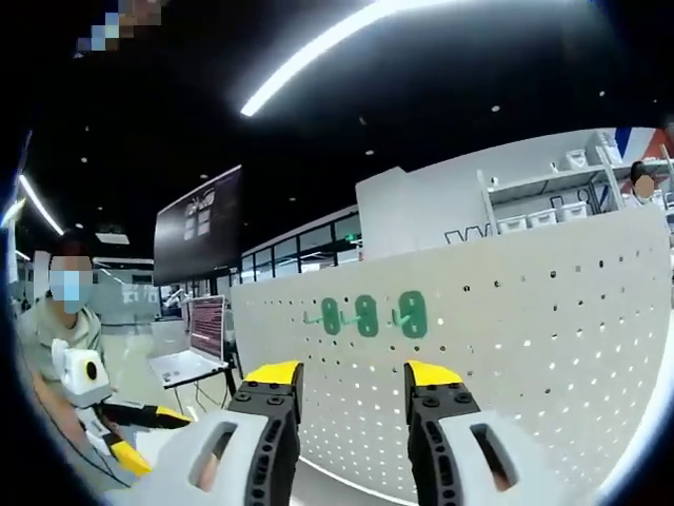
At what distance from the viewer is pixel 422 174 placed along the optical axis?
2719mm

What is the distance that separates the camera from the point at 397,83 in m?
1.56

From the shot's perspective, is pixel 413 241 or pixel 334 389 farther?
pixel 413 241

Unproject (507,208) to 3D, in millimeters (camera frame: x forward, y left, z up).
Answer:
(1986, -1754, 575)

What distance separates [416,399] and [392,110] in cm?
249.1

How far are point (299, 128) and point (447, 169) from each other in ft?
6.14

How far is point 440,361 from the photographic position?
0.17m

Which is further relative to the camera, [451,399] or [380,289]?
[380,289]

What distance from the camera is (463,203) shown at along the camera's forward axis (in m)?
2.39

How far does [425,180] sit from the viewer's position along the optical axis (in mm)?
2693

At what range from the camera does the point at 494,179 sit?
1.68 m

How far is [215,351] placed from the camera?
0.63 m

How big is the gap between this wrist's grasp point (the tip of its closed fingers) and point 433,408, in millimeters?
66

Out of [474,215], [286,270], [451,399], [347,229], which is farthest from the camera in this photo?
[286,270]

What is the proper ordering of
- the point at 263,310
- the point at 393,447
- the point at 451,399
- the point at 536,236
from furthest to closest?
1. the point at 263,310
2. the point at 393,447
3. the point at 536,236
4. the point at 451,399

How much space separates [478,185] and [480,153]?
1.471ft

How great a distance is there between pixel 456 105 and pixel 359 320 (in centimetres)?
252.7

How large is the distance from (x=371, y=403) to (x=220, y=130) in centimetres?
263.0

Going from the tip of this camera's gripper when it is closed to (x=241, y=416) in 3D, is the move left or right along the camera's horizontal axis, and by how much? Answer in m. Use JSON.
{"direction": "left", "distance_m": 0.044}

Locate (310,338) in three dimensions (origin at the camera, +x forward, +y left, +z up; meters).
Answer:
(0.278, 0.052, -0.104)

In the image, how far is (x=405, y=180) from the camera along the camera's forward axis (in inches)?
110.94

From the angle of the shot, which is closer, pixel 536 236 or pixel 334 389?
pixel 536 236

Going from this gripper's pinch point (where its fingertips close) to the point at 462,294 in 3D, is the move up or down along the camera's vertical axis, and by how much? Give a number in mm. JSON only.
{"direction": "up", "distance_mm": 26}

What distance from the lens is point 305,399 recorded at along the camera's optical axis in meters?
0.29

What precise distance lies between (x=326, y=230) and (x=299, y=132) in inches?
91.56

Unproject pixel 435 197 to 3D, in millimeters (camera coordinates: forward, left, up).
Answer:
(2608, -1090, 788)

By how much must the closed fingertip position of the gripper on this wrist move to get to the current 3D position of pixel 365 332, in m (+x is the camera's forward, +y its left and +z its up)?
(0.098, -0.006, -0.021)
